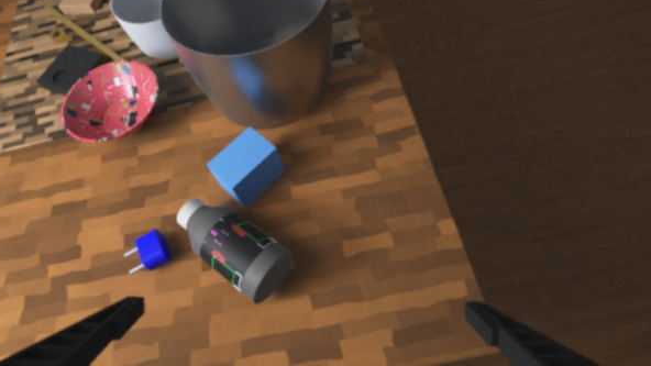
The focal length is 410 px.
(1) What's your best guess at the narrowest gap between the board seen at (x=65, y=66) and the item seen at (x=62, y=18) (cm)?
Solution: 0.5cm
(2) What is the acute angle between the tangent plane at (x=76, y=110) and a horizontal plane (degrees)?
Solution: 52°
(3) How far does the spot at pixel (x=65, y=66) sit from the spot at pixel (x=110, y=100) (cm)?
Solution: 9.6cm
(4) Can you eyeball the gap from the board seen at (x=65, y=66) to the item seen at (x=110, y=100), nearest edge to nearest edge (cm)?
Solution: 3.4cm
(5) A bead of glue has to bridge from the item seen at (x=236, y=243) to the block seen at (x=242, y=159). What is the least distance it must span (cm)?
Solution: 1.3cm
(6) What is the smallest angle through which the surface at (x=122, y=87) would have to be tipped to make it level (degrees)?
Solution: 49°
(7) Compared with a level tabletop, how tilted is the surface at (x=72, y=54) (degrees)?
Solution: 0°
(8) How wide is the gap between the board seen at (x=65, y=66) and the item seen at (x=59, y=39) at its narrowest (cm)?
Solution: 3.0cm
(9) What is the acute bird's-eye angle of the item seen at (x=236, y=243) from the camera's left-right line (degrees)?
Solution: 36°
